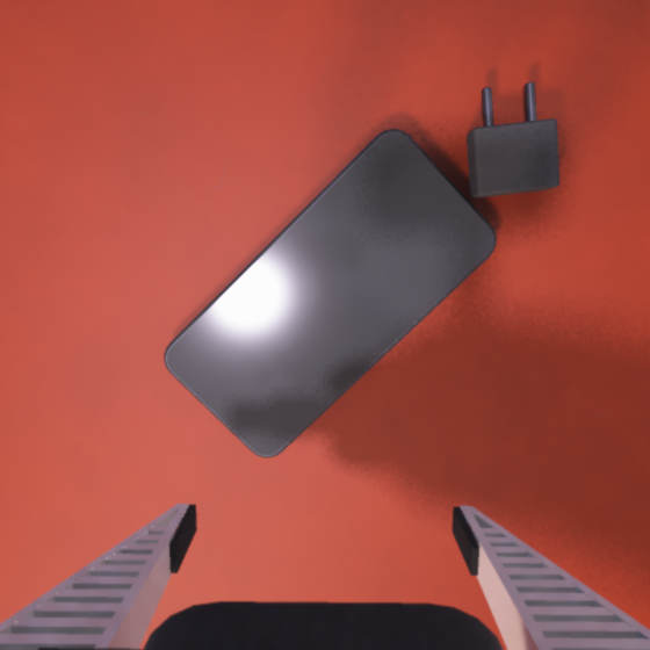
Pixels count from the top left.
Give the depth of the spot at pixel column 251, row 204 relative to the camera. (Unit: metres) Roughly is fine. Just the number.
0.24

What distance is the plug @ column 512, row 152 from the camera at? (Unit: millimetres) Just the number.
220

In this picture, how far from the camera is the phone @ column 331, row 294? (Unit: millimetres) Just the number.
234

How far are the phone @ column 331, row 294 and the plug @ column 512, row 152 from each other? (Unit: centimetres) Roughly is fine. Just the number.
10

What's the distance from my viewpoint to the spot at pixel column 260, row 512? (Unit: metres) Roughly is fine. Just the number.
0.26

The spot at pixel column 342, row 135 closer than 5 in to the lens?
no

